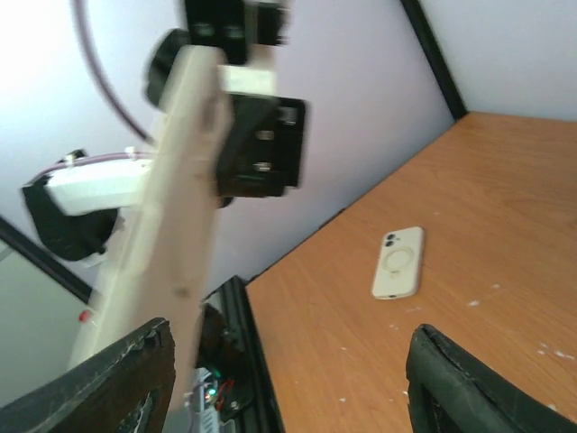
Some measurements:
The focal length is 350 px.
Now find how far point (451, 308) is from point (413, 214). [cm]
~24.1 cm.
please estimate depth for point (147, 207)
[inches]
~4.7 in.
